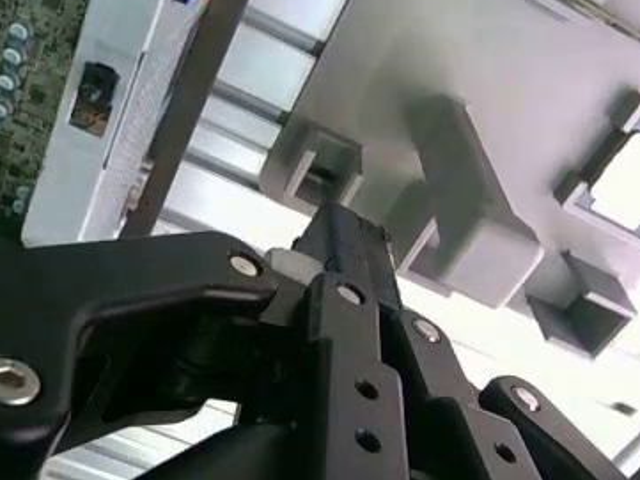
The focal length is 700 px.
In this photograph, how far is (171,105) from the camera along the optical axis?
1.127 ft

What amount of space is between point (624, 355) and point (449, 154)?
21.2cm

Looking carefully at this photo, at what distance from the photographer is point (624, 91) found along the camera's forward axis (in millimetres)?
352

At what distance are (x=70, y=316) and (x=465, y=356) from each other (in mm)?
381

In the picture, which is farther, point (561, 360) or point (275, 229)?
point (561, 360)

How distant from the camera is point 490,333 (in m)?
0.430

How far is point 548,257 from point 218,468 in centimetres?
35.0

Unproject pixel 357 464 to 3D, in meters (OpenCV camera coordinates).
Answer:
(0.004, 0.025, 0.077)

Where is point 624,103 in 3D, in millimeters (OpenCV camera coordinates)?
(151, -67, 355)

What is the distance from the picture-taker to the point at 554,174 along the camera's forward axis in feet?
1.225

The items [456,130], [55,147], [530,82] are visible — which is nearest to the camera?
[55,147]

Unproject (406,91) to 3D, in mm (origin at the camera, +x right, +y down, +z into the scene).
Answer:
(43, -73, 353)

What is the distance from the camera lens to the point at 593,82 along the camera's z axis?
1.149ft

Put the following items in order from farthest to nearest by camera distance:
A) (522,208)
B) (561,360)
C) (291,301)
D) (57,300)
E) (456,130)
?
(561,360) > (522,208) > (456,130) > (291,301) > (57,300)

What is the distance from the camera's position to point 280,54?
13.76 inches

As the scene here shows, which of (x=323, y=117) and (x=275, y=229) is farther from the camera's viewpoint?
(x=275, y=229)

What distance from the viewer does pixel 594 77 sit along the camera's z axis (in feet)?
1.144

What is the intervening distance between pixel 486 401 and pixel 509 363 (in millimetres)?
340

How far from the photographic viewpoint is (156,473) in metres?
0.074

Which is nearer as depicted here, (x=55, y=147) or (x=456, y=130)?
(x=55, y=147)

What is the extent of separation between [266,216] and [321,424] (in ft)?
1.035

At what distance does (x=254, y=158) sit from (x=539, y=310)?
0.598 ft

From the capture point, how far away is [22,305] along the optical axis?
80 millimetres
